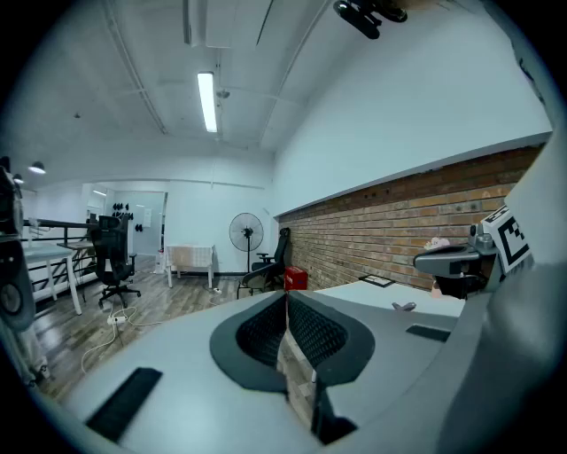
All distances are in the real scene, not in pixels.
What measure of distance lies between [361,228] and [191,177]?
332.9 cm

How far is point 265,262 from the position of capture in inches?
89.15

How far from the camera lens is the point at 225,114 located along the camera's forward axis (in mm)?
1976

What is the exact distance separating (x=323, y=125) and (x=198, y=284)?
3.201 metres

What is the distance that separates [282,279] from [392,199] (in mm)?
2313

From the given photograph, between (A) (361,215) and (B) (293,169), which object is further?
(B) (293,169)

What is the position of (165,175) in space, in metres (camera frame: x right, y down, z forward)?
(-2.724, -1.143, 2.357)

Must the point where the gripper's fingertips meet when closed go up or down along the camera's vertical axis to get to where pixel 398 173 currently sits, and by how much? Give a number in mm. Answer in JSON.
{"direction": "up", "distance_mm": 359}

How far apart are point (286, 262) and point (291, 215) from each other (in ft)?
2.957

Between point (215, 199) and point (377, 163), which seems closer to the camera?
point (377, 163)

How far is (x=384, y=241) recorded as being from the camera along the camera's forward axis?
81.1cm

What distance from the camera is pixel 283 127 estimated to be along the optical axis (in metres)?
2.353

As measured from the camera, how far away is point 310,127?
5.194 feet

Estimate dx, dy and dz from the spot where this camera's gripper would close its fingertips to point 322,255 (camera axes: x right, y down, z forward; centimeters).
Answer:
(42.8, 30.4, 138.1)

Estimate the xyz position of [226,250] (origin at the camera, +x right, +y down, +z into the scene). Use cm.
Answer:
(-126.7, 56.0, 276.4)

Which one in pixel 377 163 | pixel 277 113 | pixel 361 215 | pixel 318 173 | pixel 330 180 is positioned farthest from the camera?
pixel 277 113

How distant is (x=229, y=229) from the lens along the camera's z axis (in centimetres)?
281.4

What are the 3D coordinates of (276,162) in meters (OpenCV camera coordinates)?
(-0.179, -1.507, 3.056)

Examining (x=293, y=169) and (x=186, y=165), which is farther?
(x=186, y=165)

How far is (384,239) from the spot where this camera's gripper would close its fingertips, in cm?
98.7

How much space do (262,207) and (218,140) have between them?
6.152 feet

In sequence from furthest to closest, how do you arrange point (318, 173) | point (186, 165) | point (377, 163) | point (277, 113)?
point (186, 165) → point (277, 113) → point (318, 173) → point (377, 163)

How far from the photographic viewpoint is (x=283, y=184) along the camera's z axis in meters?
2.476

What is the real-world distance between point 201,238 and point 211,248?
28.68 inches

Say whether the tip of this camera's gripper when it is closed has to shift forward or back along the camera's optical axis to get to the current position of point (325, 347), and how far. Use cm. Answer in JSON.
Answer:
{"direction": "back", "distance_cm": 4.6}

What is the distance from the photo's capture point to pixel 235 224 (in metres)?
2.677

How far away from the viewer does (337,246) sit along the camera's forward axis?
1266 millimetres
